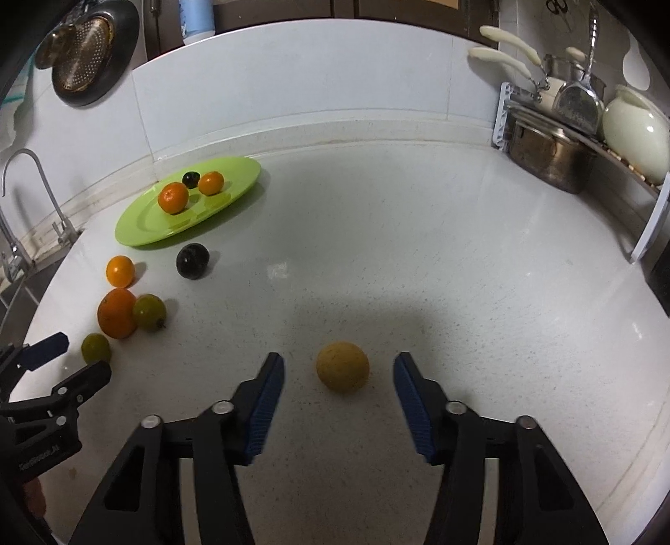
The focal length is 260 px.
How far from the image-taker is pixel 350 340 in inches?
6.07

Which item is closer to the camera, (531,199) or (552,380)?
(552,380)

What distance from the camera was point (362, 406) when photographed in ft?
0.414

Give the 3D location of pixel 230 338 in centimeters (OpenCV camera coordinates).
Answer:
(-7.0, 3.3, 15.6)

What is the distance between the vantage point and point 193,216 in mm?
254

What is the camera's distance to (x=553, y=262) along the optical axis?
7.66 inches

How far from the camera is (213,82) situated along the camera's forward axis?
28.5 cm

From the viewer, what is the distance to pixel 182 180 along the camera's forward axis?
11.83 inches

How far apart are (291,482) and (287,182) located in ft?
1.013

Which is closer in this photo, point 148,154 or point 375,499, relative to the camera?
point 375,499

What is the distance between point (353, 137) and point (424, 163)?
0.146m

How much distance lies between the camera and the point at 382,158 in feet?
1.151

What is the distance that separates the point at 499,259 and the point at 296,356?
188 mm

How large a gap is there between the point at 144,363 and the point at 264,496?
12.4 cm

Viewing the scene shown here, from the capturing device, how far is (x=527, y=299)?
16.6cm

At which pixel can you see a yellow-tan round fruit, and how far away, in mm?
(342, 366), 119 mm

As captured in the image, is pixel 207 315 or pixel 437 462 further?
pixel 207 315

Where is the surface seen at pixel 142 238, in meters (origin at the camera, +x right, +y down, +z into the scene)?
(-0.216, -0.054, 0.220)
